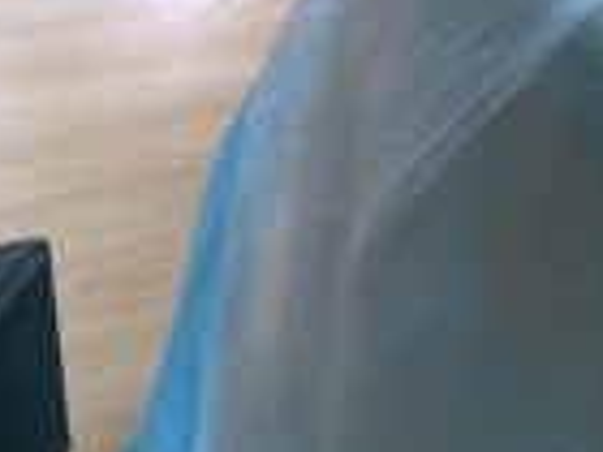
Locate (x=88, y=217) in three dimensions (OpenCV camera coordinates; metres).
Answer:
(-0.080, -0.002, 0.358)

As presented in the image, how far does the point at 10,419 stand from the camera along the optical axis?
9.0 cm

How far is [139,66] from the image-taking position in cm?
44.5

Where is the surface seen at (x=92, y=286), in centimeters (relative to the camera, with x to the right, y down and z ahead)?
(-7.3, 2.2, 33.1)

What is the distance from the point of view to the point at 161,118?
42.1 centimetres

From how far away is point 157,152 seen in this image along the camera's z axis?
40.1 centimetres

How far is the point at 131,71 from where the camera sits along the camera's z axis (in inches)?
17.39

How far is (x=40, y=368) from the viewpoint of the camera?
9.8cm

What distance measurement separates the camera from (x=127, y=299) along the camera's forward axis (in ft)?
1.086

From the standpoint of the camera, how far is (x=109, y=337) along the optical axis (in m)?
0.315

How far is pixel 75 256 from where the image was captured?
340 mm
